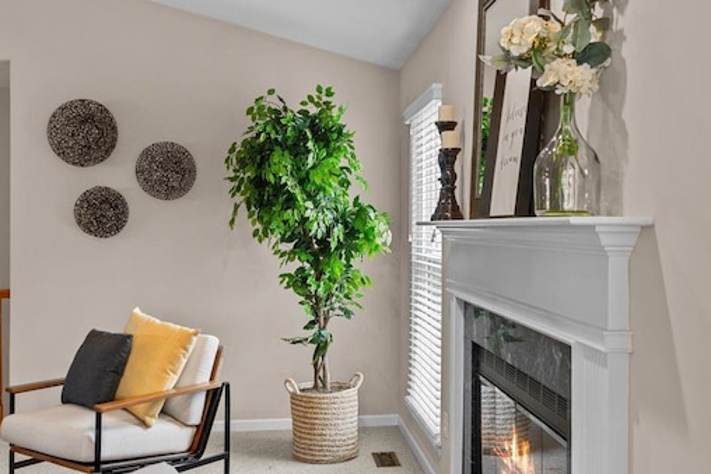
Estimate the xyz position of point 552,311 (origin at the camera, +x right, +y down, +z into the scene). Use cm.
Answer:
(51, 19, 213)

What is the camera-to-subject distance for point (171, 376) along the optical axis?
12.6ft

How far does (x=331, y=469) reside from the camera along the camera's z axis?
4.62 meters

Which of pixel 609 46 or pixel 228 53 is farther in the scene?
pixel 228 53

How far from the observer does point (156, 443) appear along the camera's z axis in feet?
12.1

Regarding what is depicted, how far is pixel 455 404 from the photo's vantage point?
132 inches

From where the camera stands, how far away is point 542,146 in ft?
7.83

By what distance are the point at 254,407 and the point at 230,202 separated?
138 centimetres

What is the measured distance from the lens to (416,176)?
500 cm

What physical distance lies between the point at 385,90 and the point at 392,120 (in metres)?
0.21

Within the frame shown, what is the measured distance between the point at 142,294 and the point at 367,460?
1844 mm

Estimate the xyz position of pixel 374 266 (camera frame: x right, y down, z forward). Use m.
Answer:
(0.13, 0.20, 5.56)

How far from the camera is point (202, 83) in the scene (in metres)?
5.42

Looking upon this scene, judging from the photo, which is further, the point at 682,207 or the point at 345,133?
the point at 345,133

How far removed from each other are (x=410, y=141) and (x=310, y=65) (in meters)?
0.91

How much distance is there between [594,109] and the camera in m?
2.06

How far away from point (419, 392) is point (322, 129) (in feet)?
5.38

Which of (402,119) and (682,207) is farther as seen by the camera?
(402,119)

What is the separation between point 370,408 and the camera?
5.58 meters

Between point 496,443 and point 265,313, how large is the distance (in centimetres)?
282

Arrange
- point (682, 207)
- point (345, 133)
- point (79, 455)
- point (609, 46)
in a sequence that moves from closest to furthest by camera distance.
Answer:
point (682, 207), point (609, 46), point (79, 455), point (345, 133)

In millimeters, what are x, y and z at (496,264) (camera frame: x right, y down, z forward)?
(464, 92, 2691)

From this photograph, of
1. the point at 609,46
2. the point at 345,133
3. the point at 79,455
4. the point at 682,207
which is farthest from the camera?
the point at 345,133
